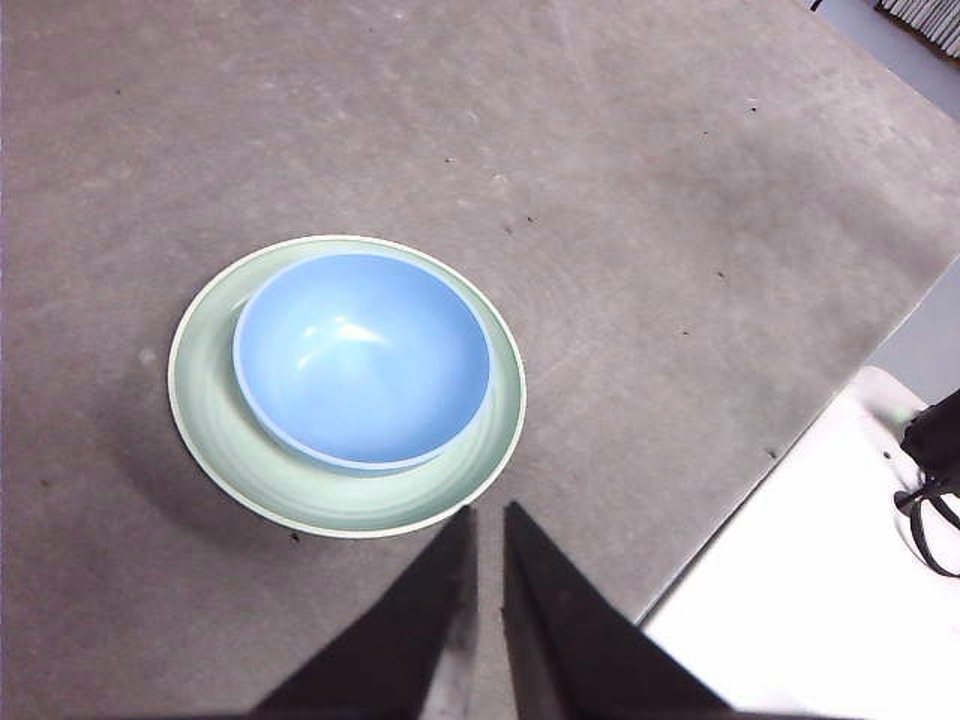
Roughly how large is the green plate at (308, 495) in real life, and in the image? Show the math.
Actual size ≈ 20.1 cm
Edges: (168, 386), (524, 386)
Apparent size = 524 − 168 = 356 px
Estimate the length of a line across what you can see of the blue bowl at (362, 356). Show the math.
Actual size ≈ 13.9 cm
Edges: (244, 311), (479, 409)
Apparent size = √((479 − 244)² + (409 − 311)²) = 255 px
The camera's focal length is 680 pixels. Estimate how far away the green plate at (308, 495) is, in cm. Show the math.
Distance from the camera = focal length × actual size ÷ apparent size = 680 × 20.1 ÷ 356 = 38.4 cm
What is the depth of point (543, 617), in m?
0.083
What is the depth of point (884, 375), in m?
0.550
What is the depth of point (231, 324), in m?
0.401
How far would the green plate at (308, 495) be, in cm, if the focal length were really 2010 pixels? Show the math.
Distance from the camera = focal length × actual size ÷ apparent size = 2010 × 20.1 ÷ 356 = 113.5 cm
